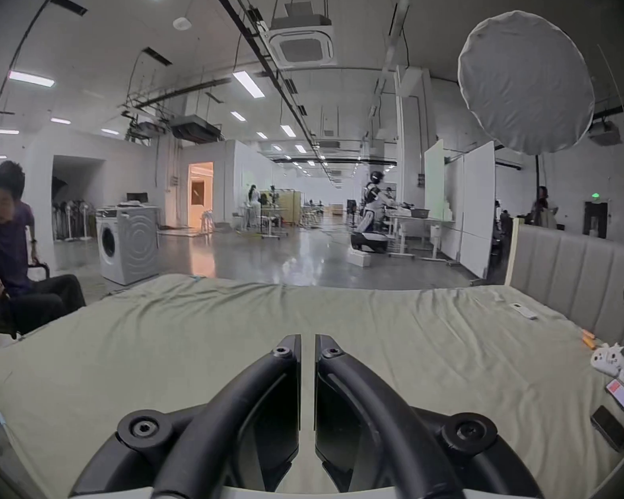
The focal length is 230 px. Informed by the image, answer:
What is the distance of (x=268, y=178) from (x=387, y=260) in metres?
5.516

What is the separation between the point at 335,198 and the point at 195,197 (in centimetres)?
477.1

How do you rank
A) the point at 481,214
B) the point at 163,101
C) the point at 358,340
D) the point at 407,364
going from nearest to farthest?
the point at 407,364
the point at 358,340
the point at 481,214
the point at 163,101

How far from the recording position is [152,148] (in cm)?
590.2

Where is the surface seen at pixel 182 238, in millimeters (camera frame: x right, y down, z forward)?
(-3293, -254, 5157)

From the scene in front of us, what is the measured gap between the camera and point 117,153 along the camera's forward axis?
15.425ft

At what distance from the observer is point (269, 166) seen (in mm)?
7573

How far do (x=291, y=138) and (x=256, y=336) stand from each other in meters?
7.961

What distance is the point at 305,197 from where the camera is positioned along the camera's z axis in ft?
24.312

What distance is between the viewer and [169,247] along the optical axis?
13.925 feet

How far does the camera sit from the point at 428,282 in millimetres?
2555

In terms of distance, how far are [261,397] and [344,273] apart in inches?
116.40

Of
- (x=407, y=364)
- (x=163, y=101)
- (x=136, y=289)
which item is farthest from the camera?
(x=163, y=101)

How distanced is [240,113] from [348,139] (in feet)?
13.045

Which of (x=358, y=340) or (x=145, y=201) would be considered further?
(x=145, y=201)

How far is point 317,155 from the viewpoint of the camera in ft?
23.310

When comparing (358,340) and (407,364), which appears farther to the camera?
(358,340)

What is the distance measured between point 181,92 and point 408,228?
21.700 feet

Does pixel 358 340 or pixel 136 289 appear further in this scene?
pixel 136 289

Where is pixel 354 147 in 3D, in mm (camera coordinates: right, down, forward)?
(1525, -3570, 7356)

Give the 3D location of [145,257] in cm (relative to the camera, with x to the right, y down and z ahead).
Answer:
(-192.1, 11.5, 216.9)

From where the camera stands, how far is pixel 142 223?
208.5 centimetres

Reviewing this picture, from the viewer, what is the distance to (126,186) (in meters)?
5.179
